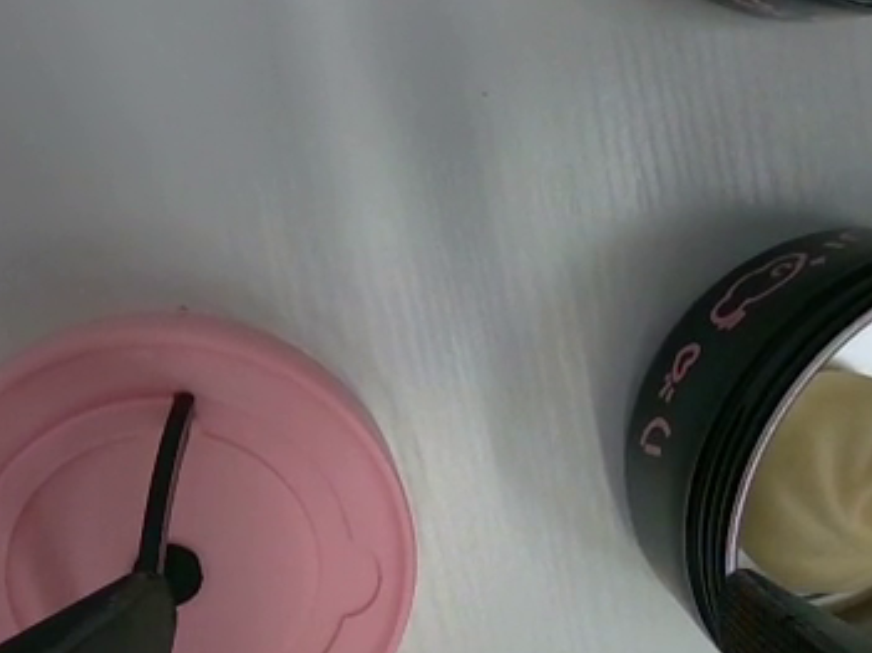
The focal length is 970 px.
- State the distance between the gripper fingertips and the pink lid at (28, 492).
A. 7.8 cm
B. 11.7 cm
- B. 11.7 cm
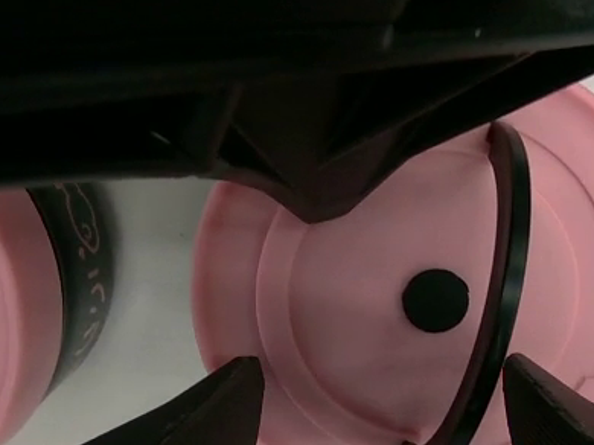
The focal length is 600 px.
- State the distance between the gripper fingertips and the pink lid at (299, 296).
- 2.7 cm.
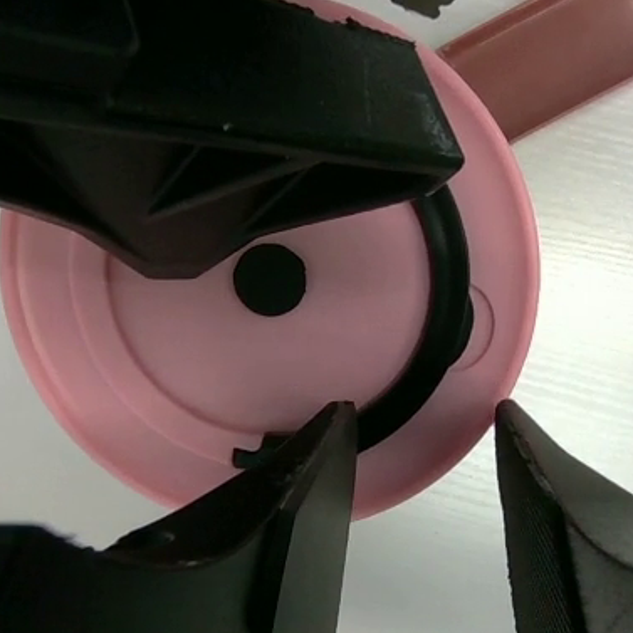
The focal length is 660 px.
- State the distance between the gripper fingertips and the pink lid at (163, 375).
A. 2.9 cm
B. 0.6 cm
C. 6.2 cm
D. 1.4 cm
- C. 6.2 cm
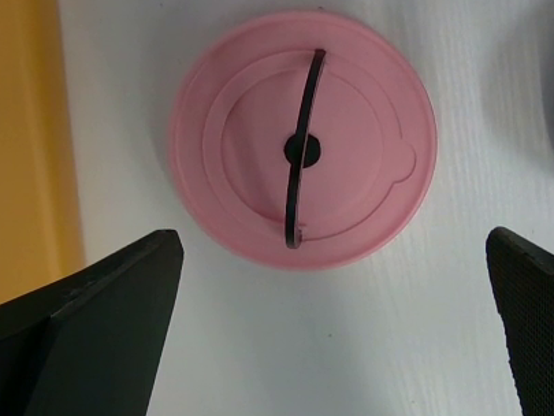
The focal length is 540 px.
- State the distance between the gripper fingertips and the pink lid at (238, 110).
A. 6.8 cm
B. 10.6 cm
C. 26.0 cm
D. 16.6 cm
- B. 10.6 cm
